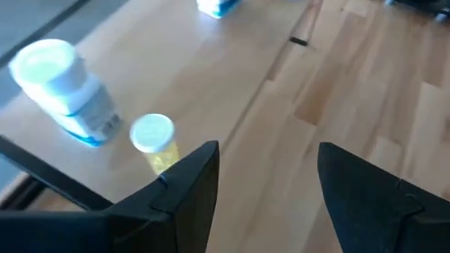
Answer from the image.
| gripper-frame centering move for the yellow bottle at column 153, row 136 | Left 7.0 centimetres, down 2.6 centimetres. |
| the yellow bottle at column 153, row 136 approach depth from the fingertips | 6.9 centimetres. |
